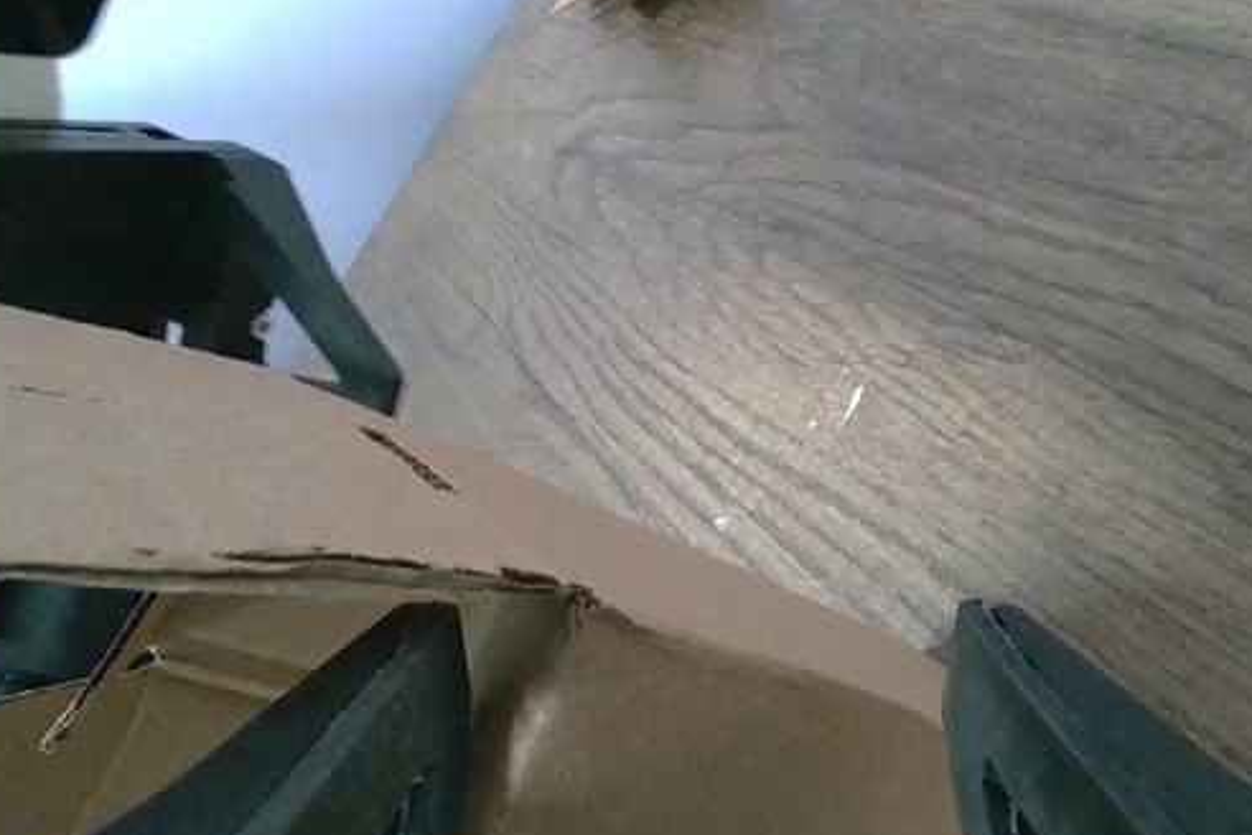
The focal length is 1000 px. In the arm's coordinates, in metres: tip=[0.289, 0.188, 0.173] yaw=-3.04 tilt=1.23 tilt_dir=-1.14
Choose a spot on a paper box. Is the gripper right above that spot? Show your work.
Paper box: at (701, 742)
Going straight down, the gripper lands at: (708, 661)
Gap right in the picture ≈ -0.006 m
Gap up in the picture ≈ -0.005 m
Picture right, in the arm's axes = (cos(yaw), sin(yaw)) = (cos(-3.04), sin(-3.04)) = (-0.995, -0.101)
Picture up, in the arm's axes = (-sin(yaw), cos(yaw)) = (0.101, -0.995)
Move = gap right × picture right + gap up × picture up = -0.006 × (-0.995, -0.101) + (-0.005) × (0.101, -0.995) = (0.005, 0.006) m
Target = tip + move = (0.289, 0.188) + (0.005, 0.006) = (0.294, 0.194) m
Length of the move = √(0.005² + 0.006²) = 0.008 m
Lined up (within 0.02 m)? 0.008 < 0.02, so yes
